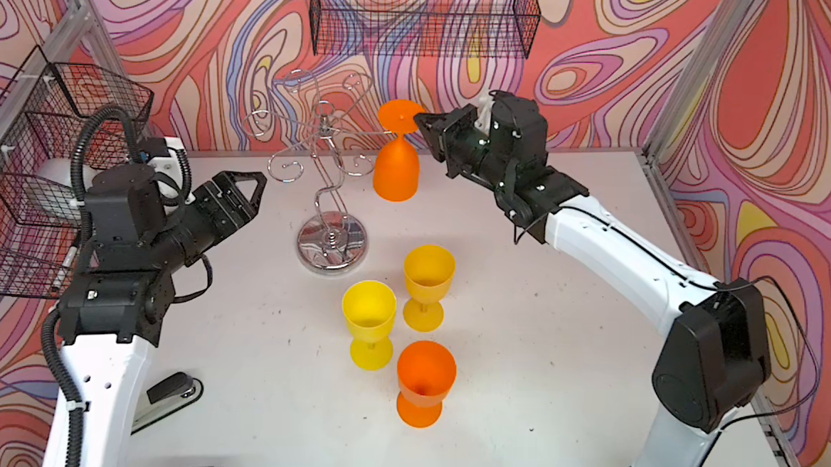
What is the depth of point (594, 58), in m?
1.095
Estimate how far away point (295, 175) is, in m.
0.761
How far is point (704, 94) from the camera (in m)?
1.105
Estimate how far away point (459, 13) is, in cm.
102.7
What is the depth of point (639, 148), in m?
1.286
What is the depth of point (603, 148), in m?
1.291
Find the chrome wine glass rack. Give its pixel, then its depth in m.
(330, 242), 1.050 m
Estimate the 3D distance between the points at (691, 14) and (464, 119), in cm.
63.1
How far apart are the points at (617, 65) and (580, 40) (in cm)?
11.5
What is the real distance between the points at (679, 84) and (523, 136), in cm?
74.5
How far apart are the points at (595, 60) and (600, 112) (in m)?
0.149
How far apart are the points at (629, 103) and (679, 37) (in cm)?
17.2
